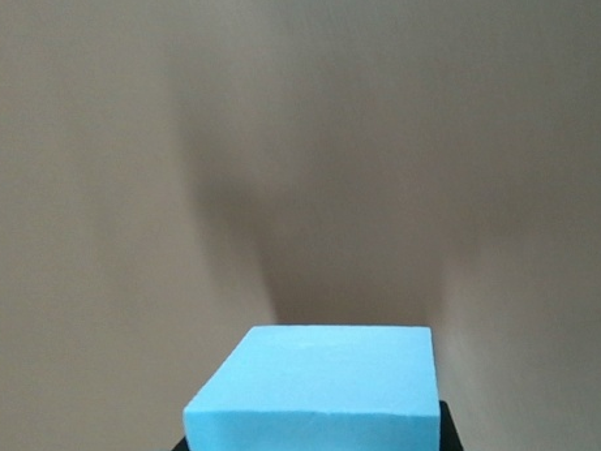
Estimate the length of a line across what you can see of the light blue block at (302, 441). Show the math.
Real span ~ 5.9 cm
Opposite edges: (188, 441), (438, 441)
Apparent span = 438 - 188 = 250 px
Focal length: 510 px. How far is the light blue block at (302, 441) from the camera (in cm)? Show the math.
Depth = focal length * real span / apparent span = 510 * 5.9 / 250 = 12.0 cm
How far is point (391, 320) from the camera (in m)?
0.203
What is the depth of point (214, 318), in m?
0.213
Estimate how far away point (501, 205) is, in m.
0.187
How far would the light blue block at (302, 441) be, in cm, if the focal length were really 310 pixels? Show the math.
Depth = focal length * real span / apparent span = 310 * 5.9 / 250 = 7.3 cm
